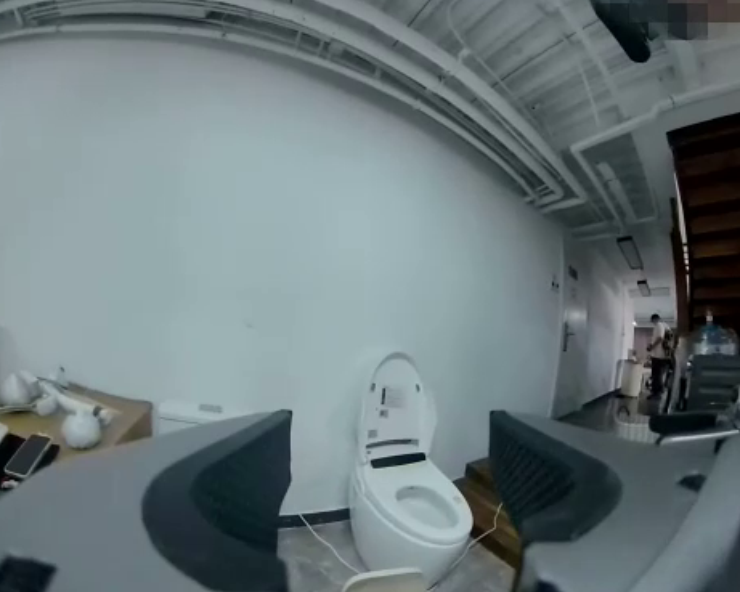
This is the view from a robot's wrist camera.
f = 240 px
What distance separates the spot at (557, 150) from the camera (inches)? 59.2 inches
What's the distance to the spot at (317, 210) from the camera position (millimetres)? 1140 millimetres
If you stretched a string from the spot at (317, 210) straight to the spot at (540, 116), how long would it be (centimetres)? 188.1 centimetres
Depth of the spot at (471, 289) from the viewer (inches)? 60.5 inches
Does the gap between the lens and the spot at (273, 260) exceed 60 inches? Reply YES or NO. NO
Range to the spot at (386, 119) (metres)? 1.360 metres
